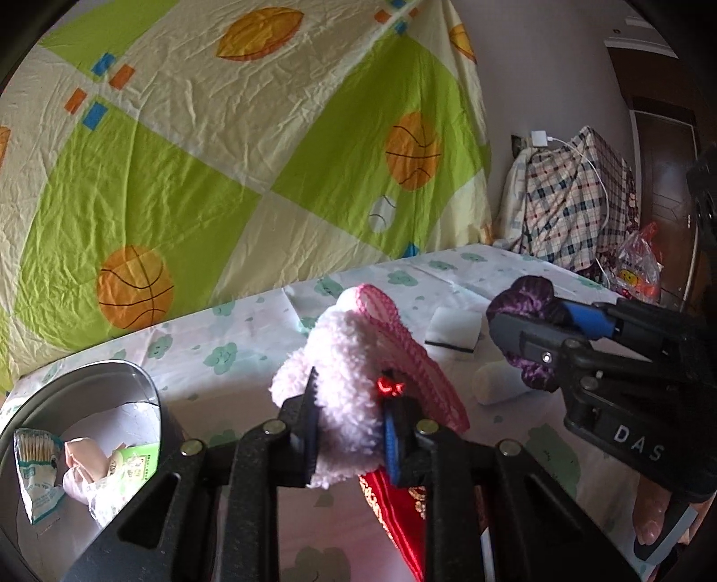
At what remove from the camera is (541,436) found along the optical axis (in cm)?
15.3

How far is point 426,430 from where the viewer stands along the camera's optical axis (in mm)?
74

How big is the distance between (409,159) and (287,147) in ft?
0.773

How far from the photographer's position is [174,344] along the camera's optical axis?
33.6 cm

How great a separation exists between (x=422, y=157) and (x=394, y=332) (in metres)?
0.482

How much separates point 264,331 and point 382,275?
226 millimetres

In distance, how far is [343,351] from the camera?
0.323 feet

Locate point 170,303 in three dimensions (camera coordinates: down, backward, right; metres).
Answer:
(-0.005, -0.383, -0.297)

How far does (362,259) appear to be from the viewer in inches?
20.30

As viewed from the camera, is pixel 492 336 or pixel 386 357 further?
pixel 492 336

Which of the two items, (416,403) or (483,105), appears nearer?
(416,403)

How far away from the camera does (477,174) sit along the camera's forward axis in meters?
0.496

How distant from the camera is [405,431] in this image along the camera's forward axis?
0.075m

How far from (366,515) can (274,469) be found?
0.354 ft

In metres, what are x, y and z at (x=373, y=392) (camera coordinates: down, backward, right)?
(0.029, -0.089, 0.008)

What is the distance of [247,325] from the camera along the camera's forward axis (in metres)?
0.366

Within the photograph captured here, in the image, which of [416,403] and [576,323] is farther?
[576,323]
